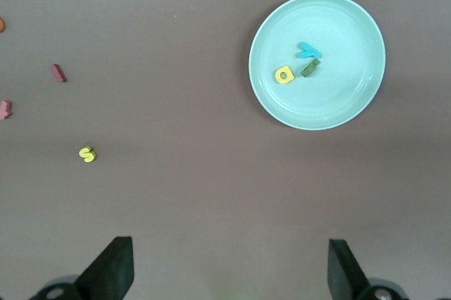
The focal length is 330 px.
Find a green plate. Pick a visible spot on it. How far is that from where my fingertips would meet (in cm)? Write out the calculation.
Where the fingertips would meet: at (233, 246), depth ≈ 16.4 cm
Green plate: at (344, 94), depth ≈ 51.6 cm
Ahead = object depth - fingertip depth = 51.6 - 16.4 = 35.2 cm
Right of the fingertips ≈ 14.9 cm
Down from the fingertips ≈ -10.8 cm
Straight-line distance = sqrt(ahead^2 + right^2 + down^2) = sqrt(35.2^2 + 14.9^2 + (-10.8)^2) = 39.7 cm
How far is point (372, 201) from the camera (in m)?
0.584
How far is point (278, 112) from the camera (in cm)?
51.2
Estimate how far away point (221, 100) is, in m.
0.524
